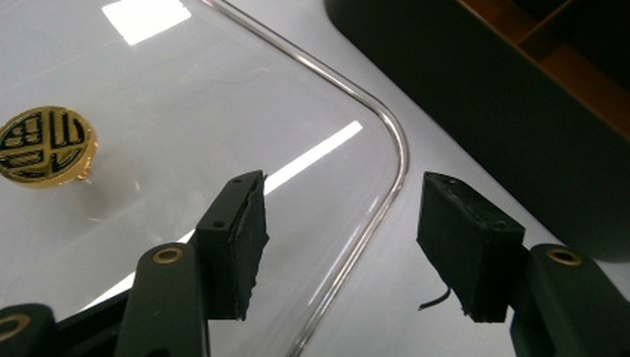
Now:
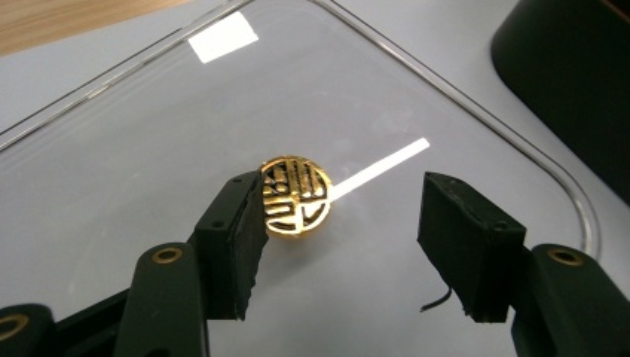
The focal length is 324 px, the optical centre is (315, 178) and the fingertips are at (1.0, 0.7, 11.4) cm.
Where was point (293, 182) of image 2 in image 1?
[46, 131]
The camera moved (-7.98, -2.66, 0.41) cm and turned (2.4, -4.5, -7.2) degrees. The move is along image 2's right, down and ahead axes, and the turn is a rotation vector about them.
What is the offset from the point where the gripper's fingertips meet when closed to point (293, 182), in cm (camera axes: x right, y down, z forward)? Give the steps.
In image 1: (46, 131)
Lens distortion: small
With the camera's turn undone = (46, 131) rotated by (-2.4, 4.5, 7.2) degrees = (95, 117)
Parallax in x = 95 - 293 = -198 px
Pixels from centre = 95 - 315 = -220 px
Depth = (focal length * move right - pixels from centre * move ahead) / parallax = (324 * (-7.98) - (-220) * 0.41) / (-198) = (-2585.52 - (-90.2)) / (-198) = -2495.32 / (-198) = 12.6 cm
Right of the camera = (x - centre x) * depth / focal length = (293 - 315) * 12.6 / 324 = -0.9 cm
Down from the camera = (y - centre y) * depth / focal length = (182 - 178) * 12.6 / 324 = 0.2 cm
Offset = (right, down, depth) - fingertips = (-0.9, 0.2, 12.6) - (1.0, 0.7, 11.4) = (-1.9, -0.5, 1.2) cm
Would closing now pinch that exact spot? maybe
